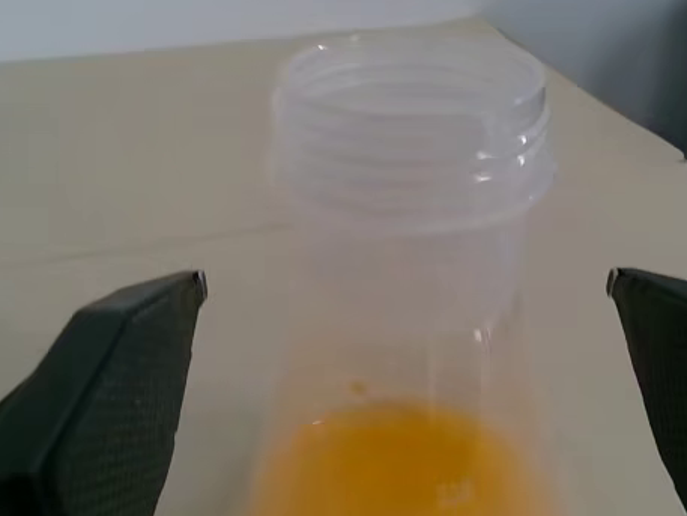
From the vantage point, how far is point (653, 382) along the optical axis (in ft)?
0.28

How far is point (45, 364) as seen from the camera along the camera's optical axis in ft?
0.22

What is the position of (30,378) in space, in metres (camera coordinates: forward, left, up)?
(0.066, 0.034, -0.013)

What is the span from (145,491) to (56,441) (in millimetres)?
21

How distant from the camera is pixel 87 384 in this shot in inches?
2.48

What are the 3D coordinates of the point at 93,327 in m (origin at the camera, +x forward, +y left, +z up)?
(0.072, 0.029, -0.008)

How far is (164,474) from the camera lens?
0.270ft

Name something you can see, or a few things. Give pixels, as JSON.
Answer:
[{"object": "clear flask", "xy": [408, 346]}]

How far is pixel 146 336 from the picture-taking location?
0.08 m

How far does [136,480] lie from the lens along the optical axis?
0.07m

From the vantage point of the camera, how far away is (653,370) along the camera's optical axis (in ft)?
0.28

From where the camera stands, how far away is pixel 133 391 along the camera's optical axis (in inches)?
2.83
